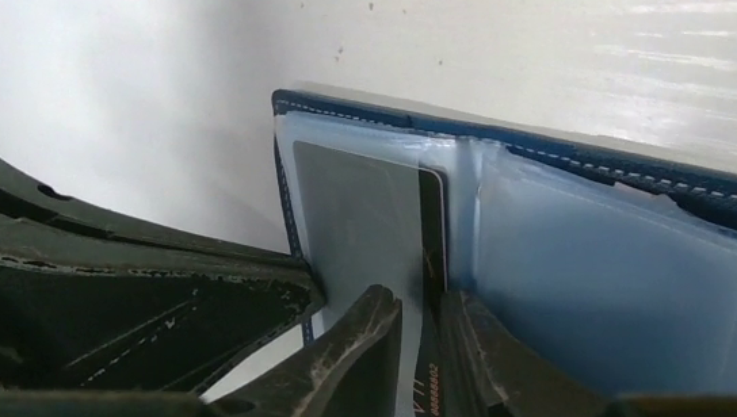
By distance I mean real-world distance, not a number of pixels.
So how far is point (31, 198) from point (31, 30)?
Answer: The distance is about 0.218 m.
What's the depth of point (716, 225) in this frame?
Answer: That's 0.095 m.
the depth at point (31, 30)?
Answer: The depth is 0.342 m.
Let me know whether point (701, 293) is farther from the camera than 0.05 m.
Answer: Yes.
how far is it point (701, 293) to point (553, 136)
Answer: Approximately 0.043 m.
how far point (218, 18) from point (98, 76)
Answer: approx 0.119 m
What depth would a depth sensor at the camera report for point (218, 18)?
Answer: I'd say 0.202 m.
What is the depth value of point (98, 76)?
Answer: That's 0.292 m.
